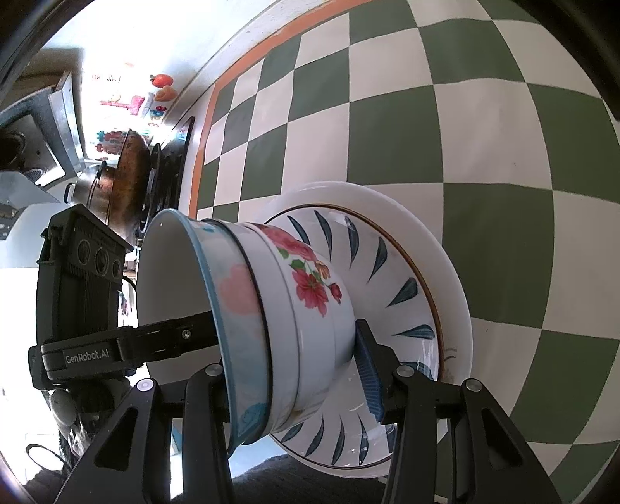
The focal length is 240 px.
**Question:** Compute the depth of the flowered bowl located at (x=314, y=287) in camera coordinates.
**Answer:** Roughly 94 mm.

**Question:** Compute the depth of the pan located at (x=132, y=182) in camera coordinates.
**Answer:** Roughly 371 mm.

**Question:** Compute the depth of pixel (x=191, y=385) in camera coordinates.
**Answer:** Roughly 69 mm.

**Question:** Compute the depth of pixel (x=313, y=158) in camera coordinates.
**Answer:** Roughly 190 mm.

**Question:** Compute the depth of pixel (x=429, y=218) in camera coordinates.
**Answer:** Roughly 130 mm.

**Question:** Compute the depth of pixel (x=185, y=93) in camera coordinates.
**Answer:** Roughly 401 mm.

